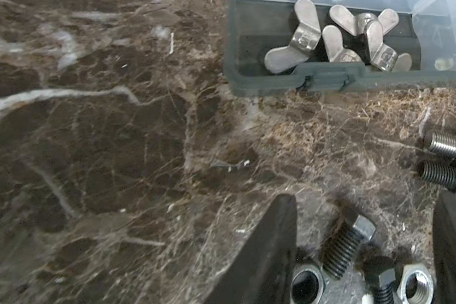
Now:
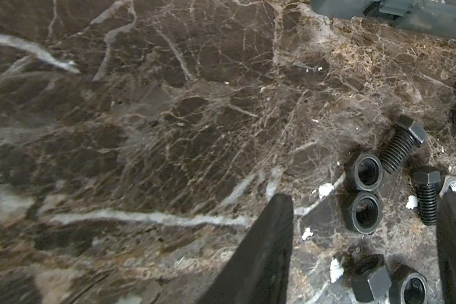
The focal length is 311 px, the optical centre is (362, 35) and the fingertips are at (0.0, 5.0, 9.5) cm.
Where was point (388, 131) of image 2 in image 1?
[335, 221]
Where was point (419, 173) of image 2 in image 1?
[370, 274]
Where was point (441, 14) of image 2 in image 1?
[384, 81]
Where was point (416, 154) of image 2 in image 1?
[370, 241]
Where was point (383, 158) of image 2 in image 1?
[327, 263]
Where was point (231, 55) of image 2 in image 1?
[129, 173]
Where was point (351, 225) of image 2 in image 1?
out of view
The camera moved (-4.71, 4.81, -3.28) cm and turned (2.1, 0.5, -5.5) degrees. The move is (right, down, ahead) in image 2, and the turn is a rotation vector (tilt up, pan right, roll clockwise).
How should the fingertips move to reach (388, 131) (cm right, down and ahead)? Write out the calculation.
Same point in image 1: (335, 221)
Lens distortion: small
Without the rotation = (335, 221) rotated by (-2.1, -0.5, 5.5) degrees = (313, 233)
Disparity in y = 233 − 131 = 102 px
Pixels from centre = 233 − 35 = 198 px
Depth = (focal length × move down − pixels from centre × move ahead) / disparity = (311 × 4.81 − 198 × (-3.28)) / 102 = (1495.91 − (-649.44)) / 102 = 2145.35 / 102 = 21.0 cm
Right of the camera ≈ 1.7 cm
Down from the camera ≈ 6.1 cm
Offset = (right, down, depth) − fingertips = (1.7, 6.1, 21.0) − (0.0, 5.0, 9.5) = (1.7, 1.1, 11.5) cm
Between the fingers? no
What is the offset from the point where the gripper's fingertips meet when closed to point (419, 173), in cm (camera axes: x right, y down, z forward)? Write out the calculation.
Same point in image 1: (370, 274)
Lens distortion: small
Without the rotation = (370, 274) rotated by (-2.1, -0.5, 5.5) degrees = (343, 292)
Disparity in y = 292 − 173 = 119 px
Pixels from centre = 292 − 35 = 257 px
Depth = (focal length × move down − pixels from centre × move ahead) / disparity = (311 × 4.81 − 257 × (-3.28)) / 119 = (1495.91 − (-842.96)) / 119 = 2338.87 / 119 = 19.7 cm
Right of the camera ≈ 3.6 cm
Down from the camera ≈ 8.2 cm
Offset = (right, down, depth) − fingertips = (3.6, 8.2, 19.7) − (0.0, 5.0, 9.5) = (3.6, 3.2, 10.2) cm
Between the fingers? no
